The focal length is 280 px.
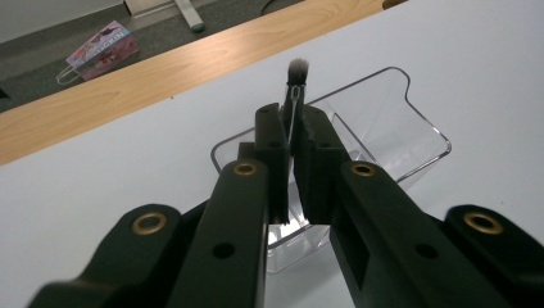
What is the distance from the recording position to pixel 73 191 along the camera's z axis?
246 millimetres

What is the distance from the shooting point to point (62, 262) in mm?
216

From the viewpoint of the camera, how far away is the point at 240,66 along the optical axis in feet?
1.157

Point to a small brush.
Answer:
(295,87)

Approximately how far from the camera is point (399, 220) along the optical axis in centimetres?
6.2

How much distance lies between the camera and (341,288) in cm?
20.3

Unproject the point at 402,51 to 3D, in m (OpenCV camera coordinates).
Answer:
(0.154, -0.121, 0.327)

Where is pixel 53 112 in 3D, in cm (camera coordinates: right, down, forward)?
(-25.4, -4.9, 32.0)

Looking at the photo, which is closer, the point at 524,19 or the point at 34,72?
the point at 524,19

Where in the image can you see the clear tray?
[411, 137]

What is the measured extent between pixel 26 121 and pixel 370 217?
39.7cm

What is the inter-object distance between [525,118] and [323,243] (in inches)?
9.60

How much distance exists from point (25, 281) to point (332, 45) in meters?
0.367

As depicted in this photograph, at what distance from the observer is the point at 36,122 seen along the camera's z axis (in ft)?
1.028

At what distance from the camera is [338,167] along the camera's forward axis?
89 millimetres

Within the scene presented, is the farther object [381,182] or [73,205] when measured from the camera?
[73,205]

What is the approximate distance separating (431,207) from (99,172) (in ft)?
0.969

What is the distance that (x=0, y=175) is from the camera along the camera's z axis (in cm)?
25.4
